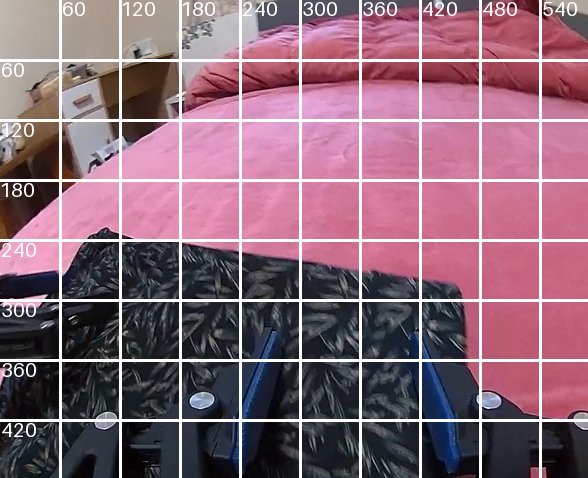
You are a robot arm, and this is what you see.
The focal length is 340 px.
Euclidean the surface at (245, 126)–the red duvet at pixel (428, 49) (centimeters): 61.3
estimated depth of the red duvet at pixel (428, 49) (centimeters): 81.1
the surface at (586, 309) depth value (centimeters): 15.3
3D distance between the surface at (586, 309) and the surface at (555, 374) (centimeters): 6.4
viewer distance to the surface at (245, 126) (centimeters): 61.7
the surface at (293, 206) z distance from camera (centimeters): 32.1
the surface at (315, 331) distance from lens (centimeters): 13.4
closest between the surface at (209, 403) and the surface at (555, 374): surface at (209, 403)
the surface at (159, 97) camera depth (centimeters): 201.0
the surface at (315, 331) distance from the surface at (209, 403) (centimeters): 6.6
